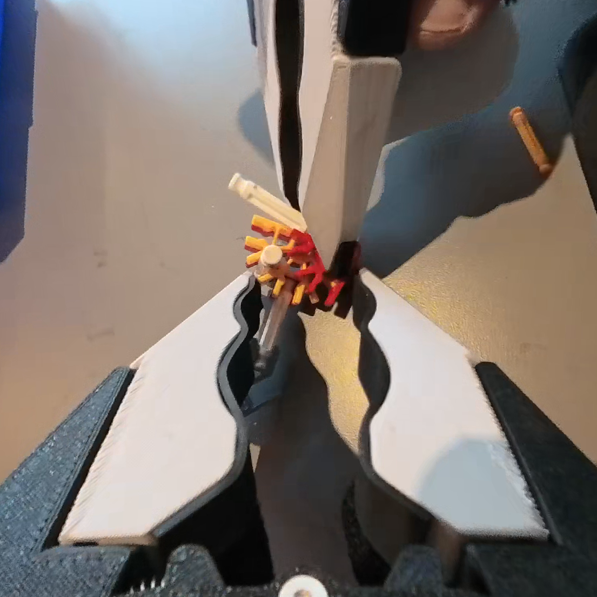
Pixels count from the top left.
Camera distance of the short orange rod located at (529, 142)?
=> 0.144 m
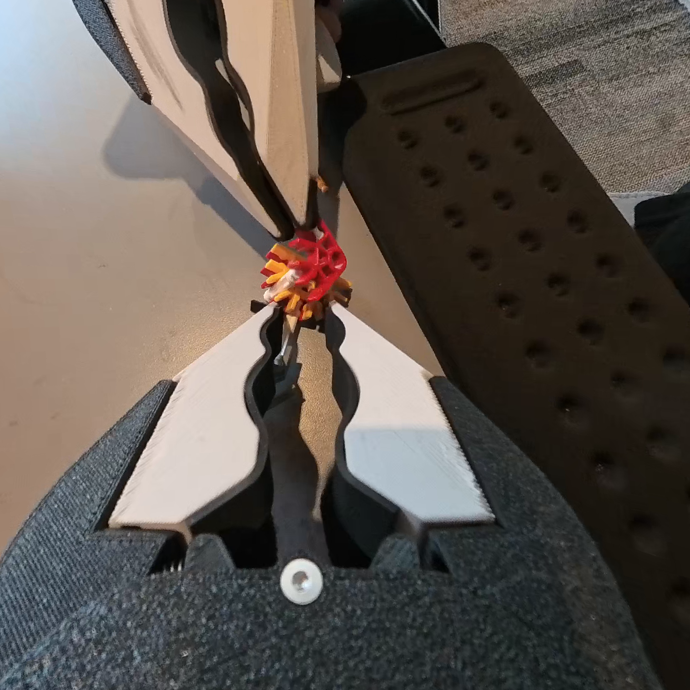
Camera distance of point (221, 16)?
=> 0.100 m
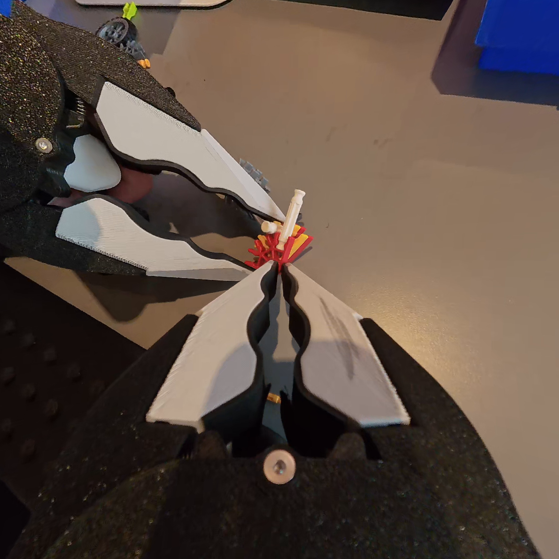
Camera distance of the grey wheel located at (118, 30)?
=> 0.291 m
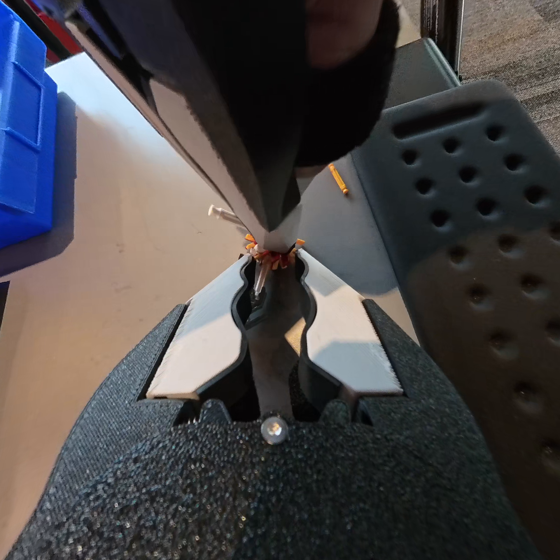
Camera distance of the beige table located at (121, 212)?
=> 0.199 m
